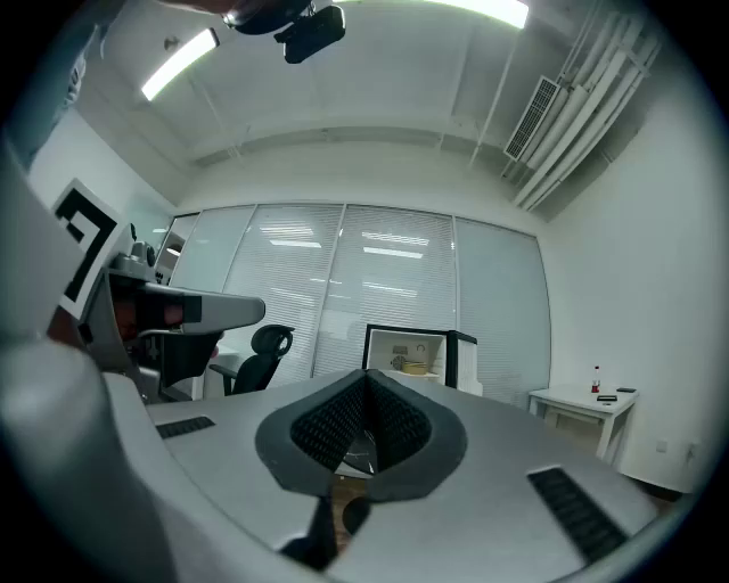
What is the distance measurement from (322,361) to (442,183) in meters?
2.150

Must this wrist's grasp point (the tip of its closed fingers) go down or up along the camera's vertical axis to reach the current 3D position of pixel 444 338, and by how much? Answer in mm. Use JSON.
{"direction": "down", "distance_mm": 196}

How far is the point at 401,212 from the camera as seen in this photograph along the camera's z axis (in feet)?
5.244

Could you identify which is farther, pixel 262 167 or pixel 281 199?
pixel 262 167

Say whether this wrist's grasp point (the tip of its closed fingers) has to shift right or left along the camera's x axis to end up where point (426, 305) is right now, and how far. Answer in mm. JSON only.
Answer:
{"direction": "right", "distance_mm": 503}

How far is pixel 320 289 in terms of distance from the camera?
1.430 meters

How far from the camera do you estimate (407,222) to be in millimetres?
1559

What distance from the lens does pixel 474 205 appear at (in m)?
1.553

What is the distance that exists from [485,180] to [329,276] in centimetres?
216.0

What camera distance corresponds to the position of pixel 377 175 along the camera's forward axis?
1749 mm

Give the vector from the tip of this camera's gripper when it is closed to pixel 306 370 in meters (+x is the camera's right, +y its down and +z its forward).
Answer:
(-0.446, 0.589, 1.141)

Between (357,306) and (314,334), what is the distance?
0.404 meters

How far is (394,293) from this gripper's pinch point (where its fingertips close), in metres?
1.298

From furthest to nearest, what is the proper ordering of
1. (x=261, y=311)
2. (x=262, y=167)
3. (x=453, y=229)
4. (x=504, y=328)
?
(x=262, y=167)
(x=453, y=229)
(x=504, y=328)
(x=261, y=311)

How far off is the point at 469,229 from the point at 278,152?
9.523 feet

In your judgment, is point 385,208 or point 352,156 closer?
point 385,208

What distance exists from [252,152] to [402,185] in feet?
8.917

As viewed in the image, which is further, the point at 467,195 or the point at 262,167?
the point at 262,167

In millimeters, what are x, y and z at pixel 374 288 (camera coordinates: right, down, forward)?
(79, -5, 1403)

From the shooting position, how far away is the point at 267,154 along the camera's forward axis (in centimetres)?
212.8

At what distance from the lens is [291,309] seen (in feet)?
4.600

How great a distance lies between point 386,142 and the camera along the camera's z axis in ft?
6.310

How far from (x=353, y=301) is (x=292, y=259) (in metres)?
0.723

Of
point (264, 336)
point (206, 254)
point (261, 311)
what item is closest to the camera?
point (261, 311)

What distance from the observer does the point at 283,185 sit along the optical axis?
185.3 cm

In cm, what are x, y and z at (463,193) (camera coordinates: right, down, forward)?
(108.4, -106.2, 160.5)

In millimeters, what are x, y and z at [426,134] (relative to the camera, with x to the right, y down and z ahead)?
(803, -2003, 1719)
